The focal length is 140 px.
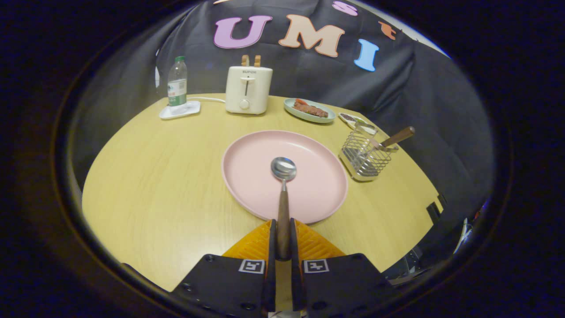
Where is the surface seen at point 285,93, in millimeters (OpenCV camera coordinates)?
(0, -449, 702)

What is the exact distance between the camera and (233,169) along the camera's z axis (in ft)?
0.716

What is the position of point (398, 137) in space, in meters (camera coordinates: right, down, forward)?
(0.166, -0.047, 0.160)

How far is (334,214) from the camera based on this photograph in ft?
0.658

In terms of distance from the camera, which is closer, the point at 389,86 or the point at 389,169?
the point at 389,169

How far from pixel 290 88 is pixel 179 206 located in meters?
0.779

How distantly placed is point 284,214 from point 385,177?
0.304m

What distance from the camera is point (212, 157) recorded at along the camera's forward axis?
24.4 cm

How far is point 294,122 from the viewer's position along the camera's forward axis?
16.76 inches

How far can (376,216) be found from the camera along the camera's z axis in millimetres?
209

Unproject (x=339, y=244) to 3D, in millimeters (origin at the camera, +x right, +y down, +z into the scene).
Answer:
(75, 126, 162)

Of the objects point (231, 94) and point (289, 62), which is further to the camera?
point (289, 62)

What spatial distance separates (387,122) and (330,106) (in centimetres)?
51.7

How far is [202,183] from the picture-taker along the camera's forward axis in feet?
0.644

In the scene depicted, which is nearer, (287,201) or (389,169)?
(287,201)

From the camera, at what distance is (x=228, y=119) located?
0.357 metres

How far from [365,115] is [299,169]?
881 mm

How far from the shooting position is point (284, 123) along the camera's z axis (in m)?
0.402

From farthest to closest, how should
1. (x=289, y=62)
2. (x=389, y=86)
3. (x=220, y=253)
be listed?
(x=389, y=86), (x=289, y=62), (x=220, y=253)

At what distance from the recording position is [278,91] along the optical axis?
2.255ft

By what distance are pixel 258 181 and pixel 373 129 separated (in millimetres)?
282

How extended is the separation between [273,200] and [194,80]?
0.811 m

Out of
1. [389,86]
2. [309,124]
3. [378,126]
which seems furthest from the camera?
[378,126]
